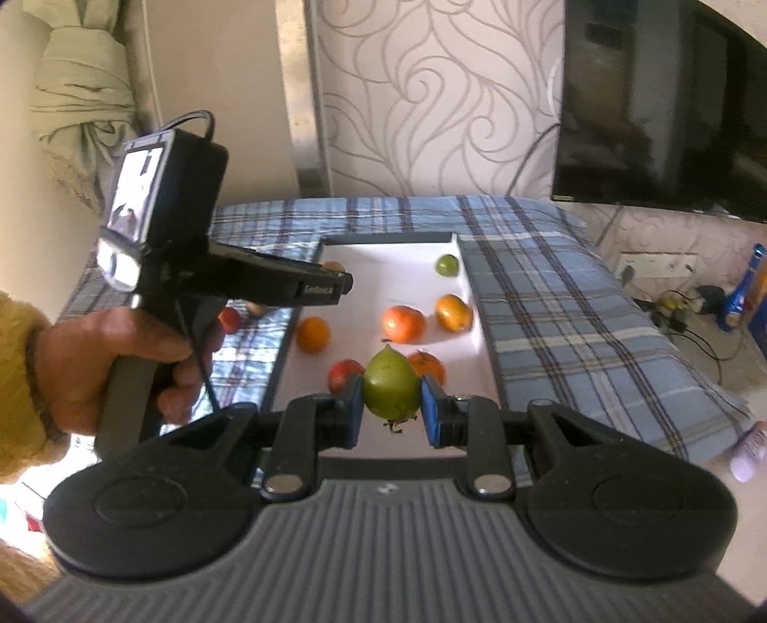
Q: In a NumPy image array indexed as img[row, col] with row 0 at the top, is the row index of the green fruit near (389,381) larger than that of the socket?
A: yes
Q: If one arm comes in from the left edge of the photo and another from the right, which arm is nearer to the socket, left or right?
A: right
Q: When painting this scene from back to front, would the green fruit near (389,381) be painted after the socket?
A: yes
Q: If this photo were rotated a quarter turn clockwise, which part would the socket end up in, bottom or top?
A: bottom
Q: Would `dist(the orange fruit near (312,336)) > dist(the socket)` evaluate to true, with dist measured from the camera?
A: no
